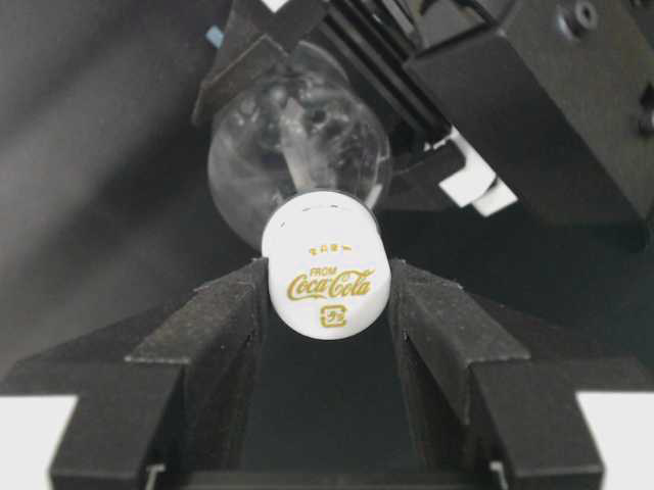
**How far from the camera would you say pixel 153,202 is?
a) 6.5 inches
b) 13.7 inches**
b

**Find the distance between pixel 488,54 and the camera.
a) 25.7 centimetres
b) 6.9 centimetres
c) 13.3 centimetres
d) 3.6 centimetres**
c

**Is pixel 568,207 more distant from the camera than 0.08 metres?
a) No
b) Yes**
b

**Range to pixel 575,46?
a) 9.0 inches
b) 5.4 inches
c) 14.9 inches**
b

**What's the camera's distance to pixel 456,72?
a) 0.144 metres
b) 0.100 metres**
a

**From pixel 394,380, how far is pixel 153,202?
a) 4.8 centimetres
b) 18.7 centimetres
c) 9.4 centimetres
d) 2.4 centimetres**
b

